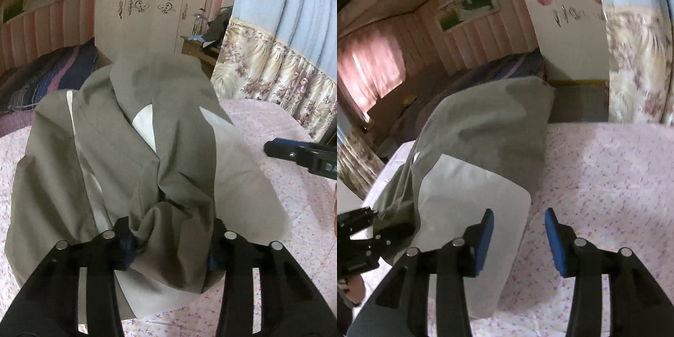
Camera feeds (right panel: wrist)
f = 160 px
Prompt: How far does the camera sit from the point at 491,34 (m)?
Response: approx. 2.178 metres

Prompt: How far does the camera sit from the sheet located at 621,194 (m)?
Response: approx. 0.166 metres

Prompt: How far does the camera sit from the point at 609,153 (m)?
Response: approx. 0.215 metres

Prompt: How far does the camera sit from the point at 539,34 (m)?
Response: approx. 1.585 metres

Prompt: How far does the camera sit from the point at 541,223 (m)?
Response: approx. 0.187 metres

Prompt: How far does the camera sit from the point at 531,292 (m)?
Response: approx. 0.134 metres

